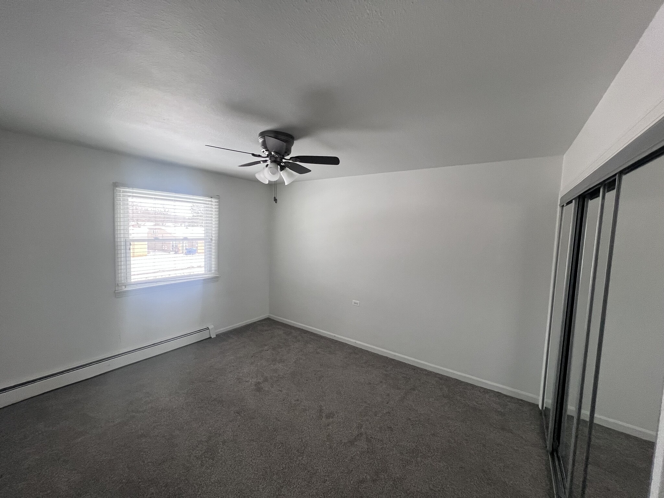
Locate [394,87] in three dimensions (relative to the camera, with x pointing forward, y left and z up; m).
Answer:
(1.34, -0.34, 0.88)

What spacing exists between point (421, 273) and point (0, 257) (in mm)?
4186

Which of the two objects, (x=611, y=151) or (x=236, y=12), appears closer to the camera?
(x=236, y=12)

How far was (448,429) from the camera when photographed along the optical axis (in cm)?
211

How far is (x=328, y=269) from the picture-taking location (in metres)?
3.92

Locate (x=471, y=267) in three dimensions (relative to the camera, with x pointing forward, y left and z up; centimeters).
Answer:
(277, -157, -21)

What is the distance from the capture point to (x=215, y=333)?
3.87 m

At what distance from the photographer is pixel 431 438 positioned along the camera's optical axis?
6.63ft

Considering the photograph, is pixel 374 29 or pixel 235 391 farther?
pixel 235 391

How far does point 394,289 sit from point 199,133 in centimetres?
276

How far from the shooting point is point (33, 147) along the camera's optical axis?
232 cm

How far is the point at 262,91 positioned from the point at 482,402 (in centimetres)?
328

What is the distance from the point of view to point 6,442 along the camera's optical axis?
1837 mm

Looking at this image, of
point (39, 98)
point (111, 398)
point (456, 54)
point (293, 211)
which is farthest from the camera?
point (293, 211)

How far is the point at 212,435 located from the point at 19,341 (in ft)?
6.95

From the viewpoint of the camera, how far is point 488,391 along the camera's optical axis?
2.66 m

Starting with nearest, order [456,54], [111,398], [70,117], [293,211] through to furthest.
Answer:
1. [456,54]
2. [70,117]
3. [111,398]
4. [293,211]

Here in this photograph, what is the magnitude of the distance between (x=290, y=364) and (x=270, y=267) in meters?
2.01

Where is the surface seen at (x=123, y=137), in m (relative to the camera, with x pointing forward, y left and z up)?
(2.29, 1.93, 1.03)

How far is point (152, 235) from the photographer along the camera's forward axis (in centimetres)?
314

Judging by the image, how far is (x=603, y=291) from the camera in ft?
3.84

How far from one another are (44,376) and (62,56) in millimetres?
2955

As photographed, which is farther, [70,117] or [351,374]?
[351,374]
